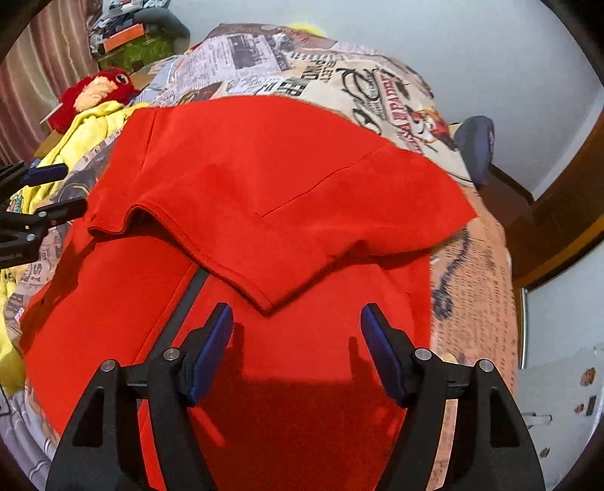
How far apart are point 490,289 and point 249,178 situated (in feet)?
0.908

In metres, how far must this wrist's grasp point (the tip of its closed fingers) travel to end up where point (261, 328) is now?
0.027

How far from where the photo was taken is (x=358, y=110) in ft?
1.016

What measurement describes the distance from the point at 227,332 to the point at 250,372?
4.0 cm

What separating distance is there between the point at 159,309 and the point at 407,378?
0.460 feet

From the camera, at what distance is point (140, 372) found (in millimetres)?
63

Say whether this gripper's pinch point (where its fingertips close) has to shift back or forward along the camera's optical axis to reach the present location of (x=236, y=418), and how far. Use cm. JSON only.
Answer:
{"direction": "back", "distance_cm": 2.5}

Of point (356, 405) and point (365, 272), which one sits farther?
point (365, 272)

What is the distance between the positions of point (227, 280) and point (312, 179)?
113mm

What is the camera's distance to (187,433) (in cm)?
4.1

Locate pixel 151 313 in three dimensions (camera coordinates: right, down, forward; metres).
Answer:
(-0.091, 0.041, 0.124)

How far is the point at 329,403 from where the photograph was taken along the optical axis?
11.8 cm

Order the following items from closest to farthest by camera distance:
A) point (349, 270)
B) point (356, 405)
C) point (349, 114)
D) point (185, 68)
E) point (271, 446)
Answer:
point (271, 446) → point (356, 405) → point (349, 270) → point (349, 114) → point (185, 68)

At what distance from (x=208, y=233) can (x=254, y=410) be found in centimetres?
11.9

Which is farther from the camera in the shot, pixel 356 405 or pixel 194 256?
pixel 194 256

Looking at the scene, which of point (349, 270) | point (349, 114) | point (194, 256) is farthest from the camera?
point (349, 114)

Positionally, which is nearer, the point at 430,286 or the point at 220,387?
the point at 220,387

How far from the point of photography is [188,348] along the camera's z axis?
0.248ft

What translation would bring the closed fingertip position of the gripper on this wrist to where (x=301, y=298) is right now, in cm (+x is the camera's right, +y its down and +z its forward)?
(0.4, -0.3, 2.7)

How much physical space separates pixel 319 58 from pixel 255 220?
55.8cm

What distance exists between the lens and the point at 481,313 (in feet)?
0.567

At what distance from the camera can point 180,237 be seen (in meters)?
0.145

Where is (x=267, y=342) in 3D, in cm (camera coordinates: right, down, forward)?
(-1.7, 5.7, 13.5)

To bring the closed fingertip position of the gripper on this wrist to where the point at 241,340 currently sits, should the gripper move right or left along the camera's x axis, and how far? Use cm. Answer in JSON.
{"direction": "left", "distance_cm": 3.3}

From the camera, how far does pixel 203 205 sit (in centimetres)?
16.2

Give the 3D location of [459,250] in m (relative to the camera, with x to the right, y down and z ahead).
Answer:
(0.186, 0.000, 0.213)

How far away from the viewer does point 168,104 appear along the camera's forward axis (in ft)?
1.282
